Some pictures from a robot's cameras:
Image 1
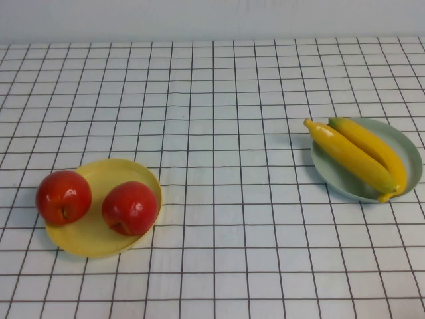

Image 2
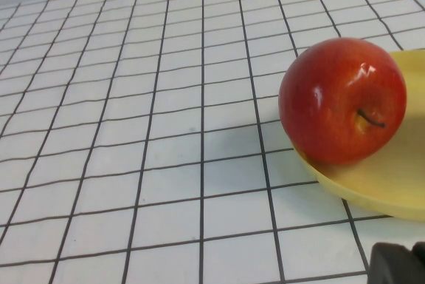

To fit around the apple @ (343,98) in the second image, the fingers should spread 7.9 centimeters.
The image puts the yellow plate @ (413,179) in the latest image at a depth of 30.0 centimeters.
